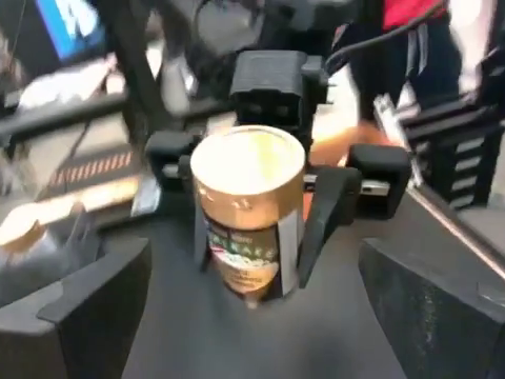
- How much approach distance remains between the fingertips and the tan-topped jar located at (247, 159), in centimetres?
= 6.5
